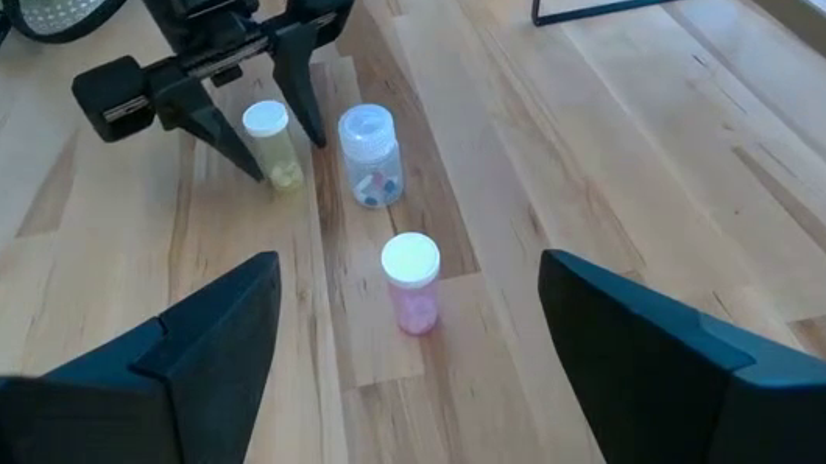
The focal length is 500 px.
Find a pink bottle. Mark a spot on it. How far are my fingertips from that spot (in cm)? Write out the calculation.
Where the fingertips would meet: at (417, 272), depth ≈ 10.9 cm
Pink bottle: at (410, 254), depth ≈ 22.9 cm
Forward = object depth − fingertip depth = 22.9 − 10.9 = 12.0 cm
Right of the fingertips ≈ 0.9 cm
Down from the fingertips ≈ 1.2 cm
Distance = √(forward² + right² + down²) = √(12.0² + 0.9² + 1.2²) = 12.1 cm
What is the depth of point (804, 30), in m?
0.18
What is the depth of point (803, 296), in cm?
25.4
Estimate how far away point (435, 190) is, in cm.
32.9
